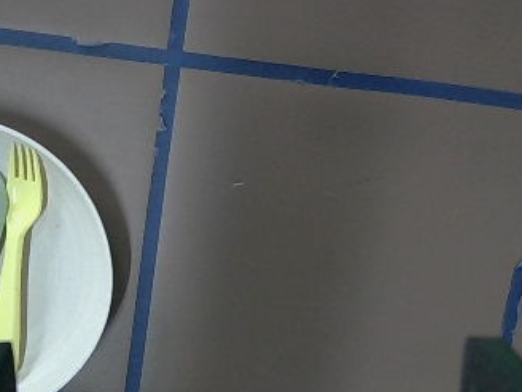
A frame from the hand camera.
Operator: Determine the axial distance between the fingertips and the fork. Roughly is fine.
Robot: The fork: 308 mm.
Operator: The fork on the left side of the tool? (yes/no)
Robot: yes
